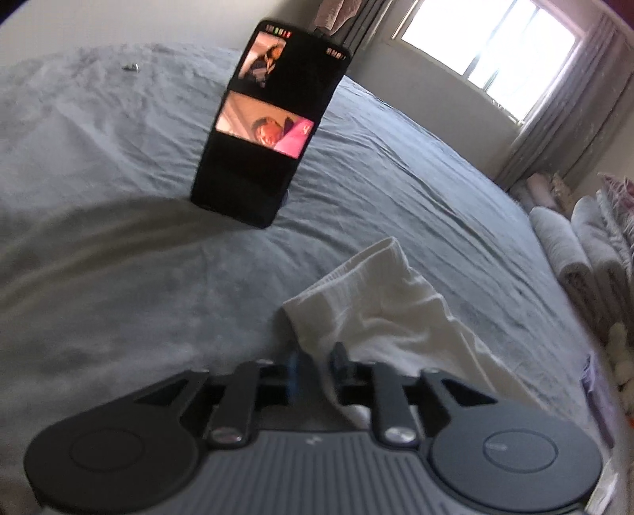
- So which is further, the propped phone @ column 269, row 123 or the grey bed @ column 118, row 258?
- The propped phone, I'd say.
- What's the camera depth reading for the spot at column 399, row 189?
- Estimated at 17.6 in.
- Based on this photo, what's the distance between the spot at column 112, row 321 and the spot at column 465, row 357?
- Looks like 9.3 in.
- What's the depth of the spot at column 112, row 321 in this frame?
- Close to 4.9 in.
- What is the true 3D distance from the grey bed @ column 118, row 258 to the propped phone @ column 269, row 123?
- The distance is about 5.7 in.
